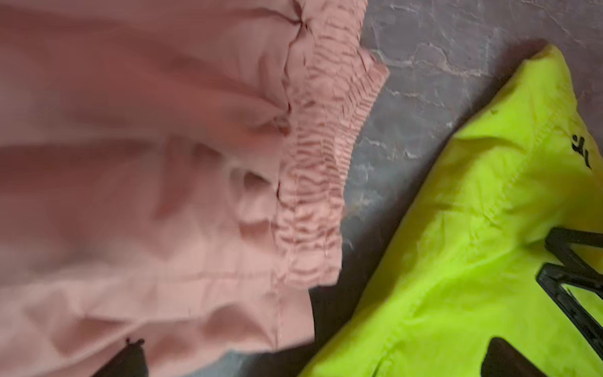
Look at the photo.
| the spot at (x=209, y=214) camera range (centimetres) | 14.1 |
| the spot at (x=597, y=206) camera range (centimetres) | 30.6 |
| the spot at (x=526, y=316) camera range (centimetres) | 27.7 |
| the spot at (x=420, y=172) camera range (centimetres) | 24.9 |
| the spot at (x=396, y=69) camera range (centimetres) | 23.8 |
| the spot at (x=349, y=361) camera range (centimetres) | 20.0 |
